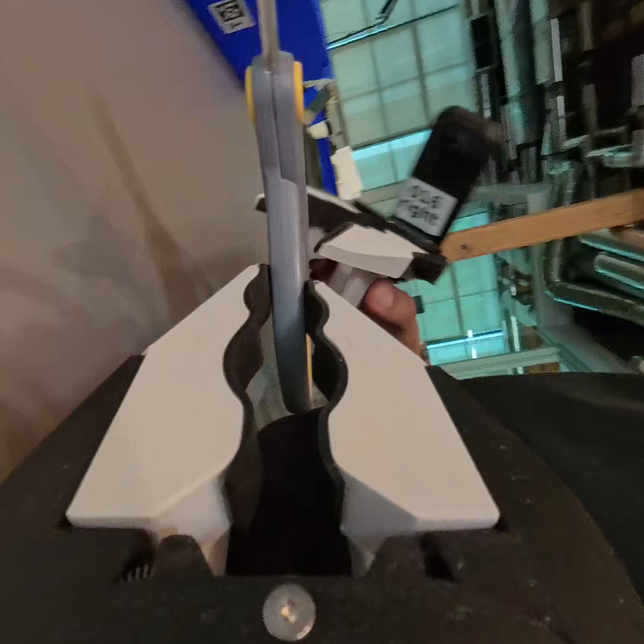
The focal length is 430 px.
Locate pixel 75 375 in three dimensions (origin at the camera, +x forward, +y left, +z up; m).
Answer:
(0.155, 0.094, -0.020)

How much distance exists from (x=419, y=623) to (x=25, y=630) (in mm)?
47

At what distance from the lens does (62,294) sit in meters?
0.157

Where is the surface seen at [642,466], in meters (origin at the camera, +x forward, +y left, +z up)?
(0.230, -0.160, -0.073)

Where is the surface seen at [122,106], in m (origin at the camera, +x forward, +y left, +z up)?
(0.225, 0.110, 0.116)

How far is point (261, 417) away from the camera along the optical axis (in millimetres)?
340

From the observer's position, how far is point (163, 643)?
4.7cm

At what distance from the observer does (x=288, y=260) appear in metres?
0.133

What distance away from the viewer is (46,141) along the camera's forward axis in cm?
16.3

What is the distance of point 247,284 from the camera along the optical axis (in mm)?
122

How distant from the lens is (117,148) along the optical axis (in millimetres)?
212

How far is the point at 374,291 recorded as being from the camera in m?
0.249

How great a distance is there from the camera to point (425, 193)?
1.014 feet
